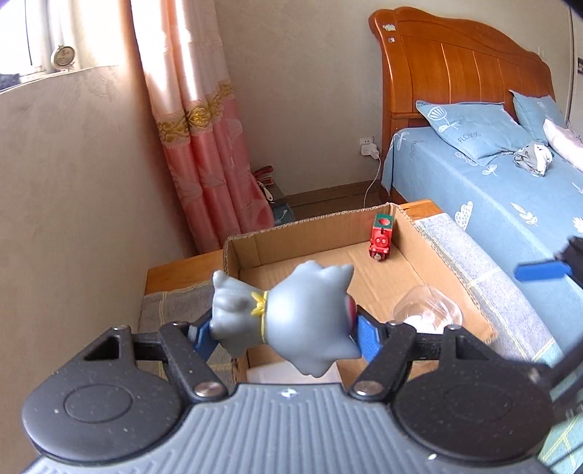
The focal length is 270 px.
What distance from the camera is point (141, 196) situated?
1.514 feet

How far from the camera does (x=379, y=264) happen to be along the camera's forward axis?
37.8cm

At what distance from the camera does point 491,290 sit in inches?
12.67

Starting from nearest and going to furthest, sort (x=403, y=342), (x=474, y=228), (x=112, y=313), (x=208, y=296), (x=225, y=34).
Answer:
(x=403, y=342) → (x=112, y=313) → (x=208, y=296) → (x=474, y=228) → (x=225, y=34)

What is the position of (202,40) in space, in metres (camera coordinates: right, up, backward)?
(-0.209, 0.493, -0.495)

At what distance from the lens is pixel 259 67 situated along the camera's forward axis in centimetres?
101.6

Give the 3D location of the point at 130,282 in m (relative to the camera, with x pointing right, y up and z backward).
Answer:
(-0.239, -0.056, -0.359)

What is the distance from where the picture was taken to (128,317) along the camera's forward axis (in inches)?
12.79

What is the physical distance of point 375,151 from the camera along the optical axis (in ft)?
4.464

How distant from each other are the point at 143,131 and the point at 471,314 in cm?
66.0

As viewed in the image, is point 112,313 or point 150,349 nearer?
point 150,349

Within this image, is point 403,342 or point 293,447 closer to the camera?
point 293,447

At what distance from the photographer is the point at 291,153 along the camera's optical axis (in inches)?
52.10

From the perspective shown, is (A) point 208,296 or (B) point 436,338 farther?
(A) point 208,296

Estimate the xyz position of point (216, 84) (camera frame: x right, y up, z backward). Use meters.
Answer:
(-0.205, 0.453, -0.657)

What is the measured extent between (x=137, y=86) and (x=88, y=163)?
0.310m

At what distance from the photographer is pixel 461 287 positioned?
0.255m

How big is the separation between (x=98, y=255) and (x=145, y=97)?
441mm

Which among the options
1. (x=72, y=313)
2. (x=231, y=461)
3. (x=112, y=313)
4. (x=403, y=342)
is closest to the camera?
(x=231, y=461)

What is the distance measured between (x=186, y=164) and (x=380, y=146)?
118.1 cm

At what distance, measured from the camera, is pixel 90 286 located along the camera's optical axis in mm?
251

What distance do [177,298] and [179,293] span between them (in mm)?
14

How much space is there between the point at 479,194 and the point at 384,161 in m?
0.662
